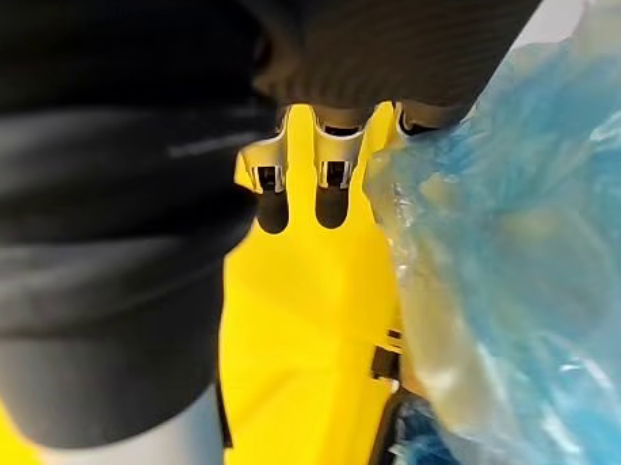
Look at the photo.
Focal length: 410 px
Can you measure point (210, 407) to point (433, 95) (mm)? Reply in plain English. My estimate is 76 mm.
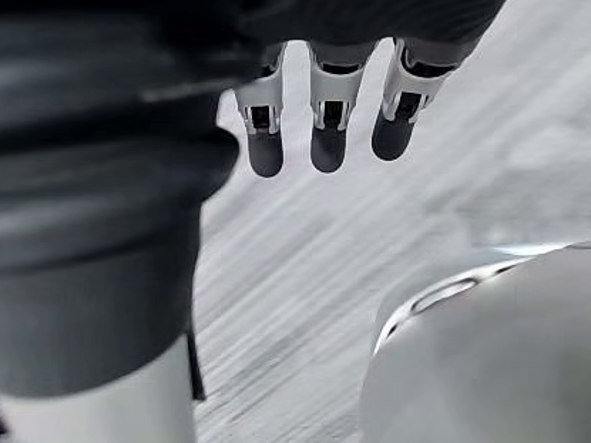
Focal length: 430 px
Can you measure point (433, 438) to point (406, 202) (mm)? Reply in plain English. My estimate is 477 mm.
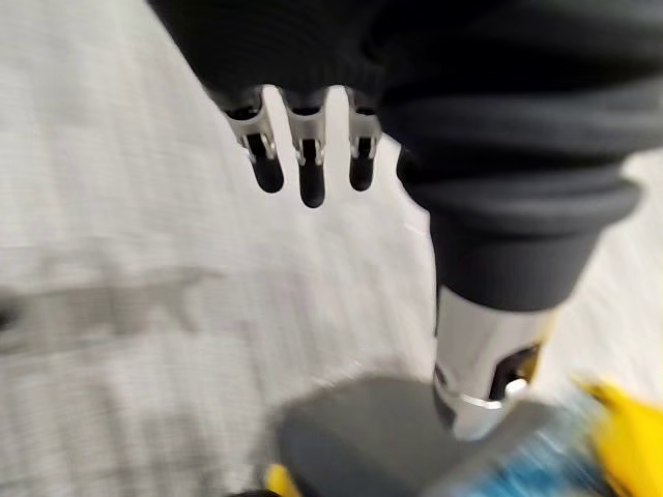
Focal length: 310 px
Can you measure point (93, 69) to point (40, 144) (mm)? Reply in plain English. My estimate is 151 mm.
